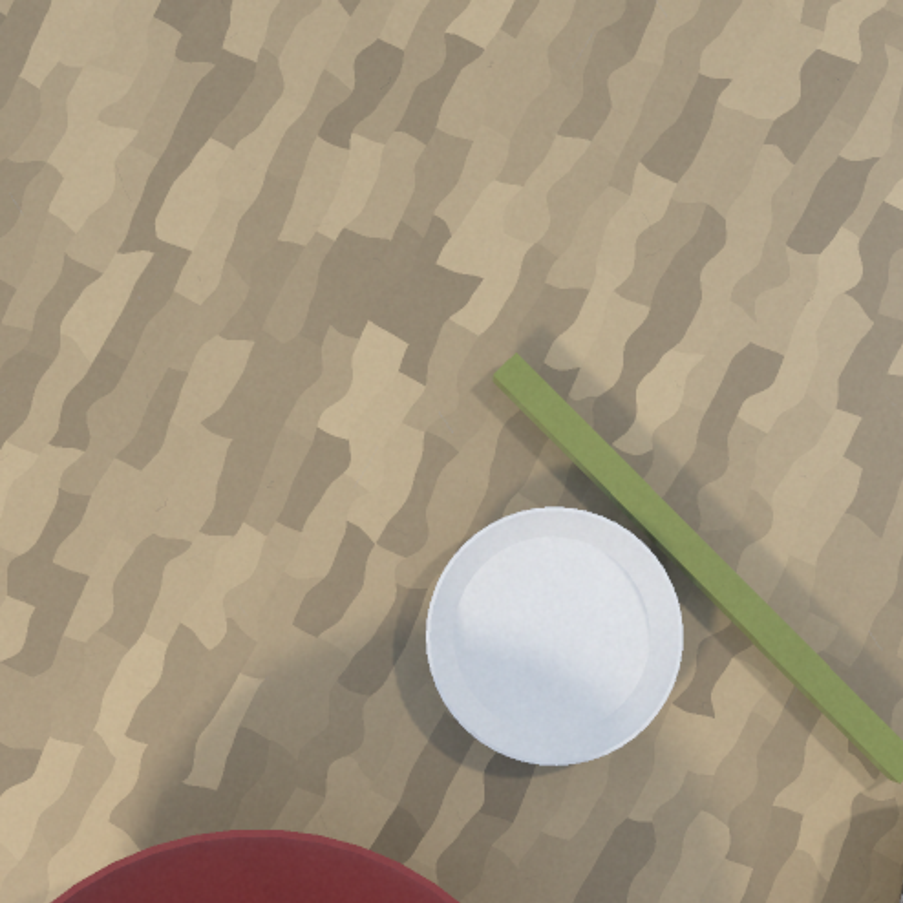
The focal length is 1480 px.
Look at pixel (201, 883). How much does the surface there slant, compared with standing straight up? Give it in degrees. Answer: Roughly 29 degrees
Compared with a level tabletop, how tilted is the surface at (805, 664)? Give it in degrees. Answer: Roughly 0 degrees
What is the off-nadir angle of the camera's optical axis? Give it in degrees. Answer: Roughly 6 degrees
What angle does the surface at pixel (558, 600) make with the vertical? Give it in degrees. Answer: Roughly 90 degrees
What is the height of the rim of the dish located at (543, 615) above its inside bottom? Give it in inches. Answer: Roughly 0.6 in
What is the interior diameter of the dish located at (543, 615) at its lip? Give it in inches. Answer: Roughly 3.0 in
